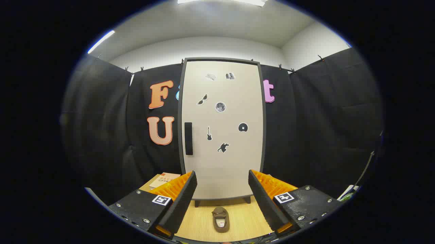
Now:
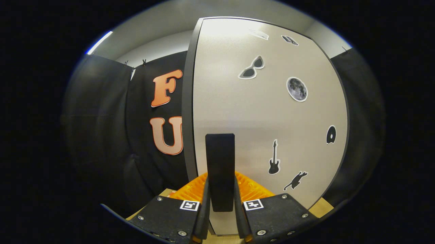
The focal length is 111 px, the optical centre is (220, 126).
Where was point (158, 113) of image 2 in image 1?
[154, 113]
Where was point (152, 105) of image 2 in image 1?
[149, 107]
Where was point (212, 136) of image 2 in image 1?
[186, 123]
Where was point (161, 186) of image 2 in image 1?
[153, 172]
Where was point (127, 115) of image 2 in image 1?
[127, 113]
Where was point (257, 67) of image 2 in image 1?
[205, 99]
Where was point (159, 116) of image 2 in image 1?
[154, 115]
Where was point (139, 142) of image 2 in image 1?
[137, 135]
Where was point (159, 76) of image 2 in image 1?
[155, 84]
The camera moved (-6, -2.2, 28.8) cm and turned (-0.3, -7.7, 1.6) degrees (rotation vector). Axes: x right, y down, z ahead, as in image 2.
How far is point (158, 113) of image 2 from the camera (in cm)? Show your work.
Match in image 1: (154, 113)
Lens distortion: too large to triangulate
Depth by eye ≈ 70.2 cm
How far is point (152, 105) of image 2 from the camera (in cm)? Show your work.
Match in image 1: (149, 107)
Lens distortion: too large to triangulate
Depth by eye ≈ 70.5 cm
